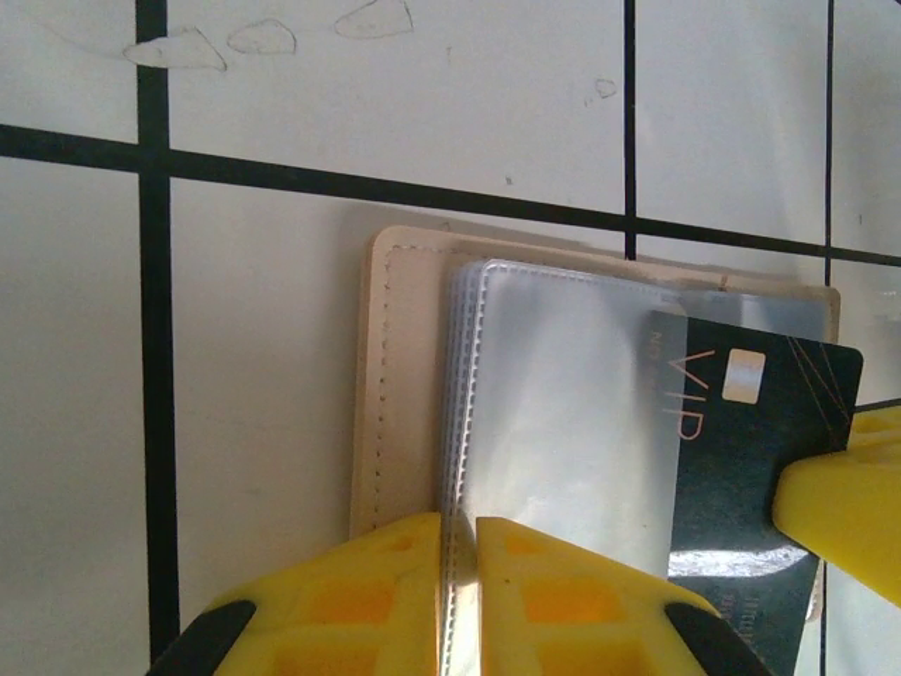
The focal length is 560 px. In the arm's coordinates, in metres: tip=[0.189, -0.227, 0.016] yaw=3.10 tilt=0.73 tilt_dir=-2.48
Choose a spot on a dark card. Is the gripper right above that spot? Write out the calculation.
Dark card: at (760, 409)
Going straight down, the gripper lands at: (425, 527)
Error right in the image ~ 0.070 m
Error up in the image ~ 0.019 m
Image right, in the arm's axes = (cos(yaw), sin(yaw)) = (cos(3.10), sin(3.10)) = (-0.999, 0.042)
Image up, in the arm's axes = (-sin(yaw), cos(yaw)) = (-0.042, -0.999)
Move = error right * image right + error up * image up = 0.070 * (-0.999, 0.042) + 0.019 * (-0.042, -0.999) = (-0.071, -0.016) m
Goal = tip + move = (0.189, -0.227) + (-0.071, -0.016) = (0.118, -0.243) m
Length of the move = sqrt((-0.071)**2 + (-0.016)**2) = 0.073 m
Lined up (within 0.02 m)? 0.073 >= 0.02, so no
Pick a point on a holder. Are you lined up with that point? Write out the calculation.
Holder: at (401, 380)
Going straight down, the gripper lands at: (425, 527)
Error right in the image ~ -0.006 m
Error up in the image ~ 0.027 m
Image right, in the arm's axes = (cos(yaw), sin(yaw)) = (cos(3.10), sin(3.10)) = (-0.999, 0.042)
Image up, in the arm's axes = (-sin(yaw), cos(yaw)) = (-0.042, -0.999)
Move = error right * image right + error up * image up = -0.006 * (-0.999, 0.042) + 0.027 * (-0.042, -0.999) = (0.005, -0.027) m
Goal = tip + move = (0.189, -0.227) + (0.005, -0.027) = (0.194, -0.254) m
Length of the move = sqrt(0.005**2 + (-0.027)**2) = 0.027 m
Lined up (within 0.02 m)? 0.027 >= 0.02, so no
